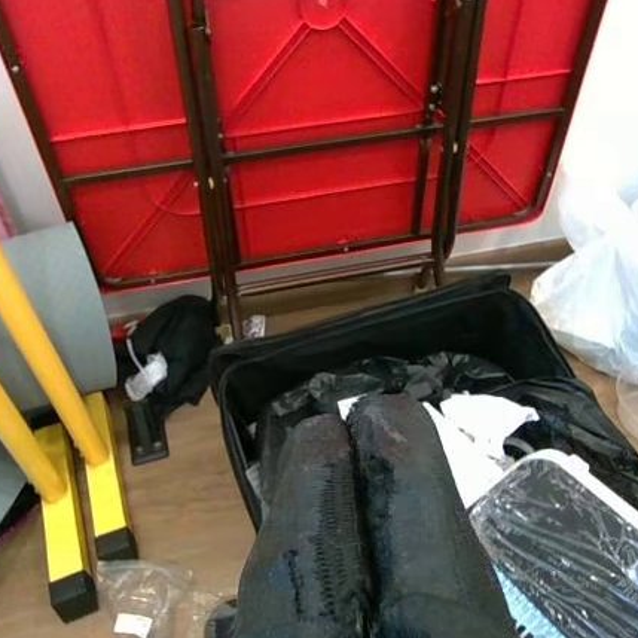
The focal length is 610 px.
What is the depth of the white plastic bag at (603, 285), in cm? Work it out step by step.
Actual size ≈ 34.3 cm
Edges: (598, 370), (609, 189)
Apparent size = √((609 - 598)² + (370 - 189)²) = 181 px
Depth = focal length · actual size / apparent size = 610 · 34.3 / 181 = 115.6 cm
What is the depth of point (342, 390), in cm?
87.6
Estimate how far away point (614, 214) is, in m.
1.105
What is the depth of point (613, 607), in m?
0.413
